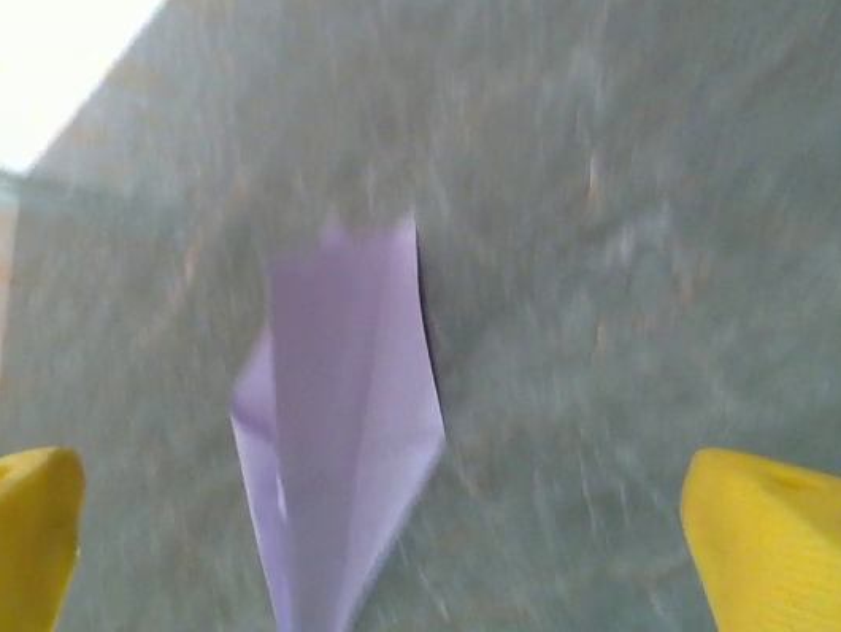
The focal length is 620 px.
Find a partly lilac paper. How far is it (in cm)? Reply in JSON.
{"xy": [337, 413], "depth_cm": 29.0}
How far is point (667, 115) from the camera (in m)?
0.204
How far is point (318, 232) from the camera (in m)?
0.328
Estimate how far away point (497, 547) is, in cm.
22.0
